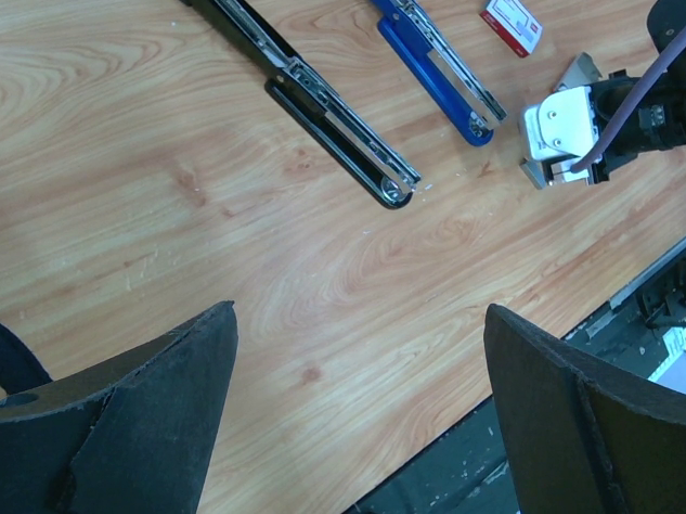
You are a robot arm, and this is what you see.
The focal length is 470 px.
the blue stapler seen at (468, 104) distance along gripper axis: 30.6 cm
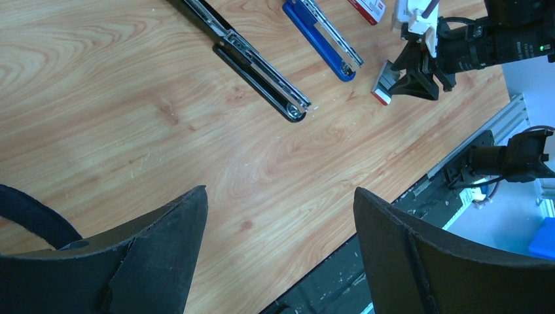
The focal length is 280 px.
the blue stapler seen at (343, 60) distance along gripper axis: 30.9 cm
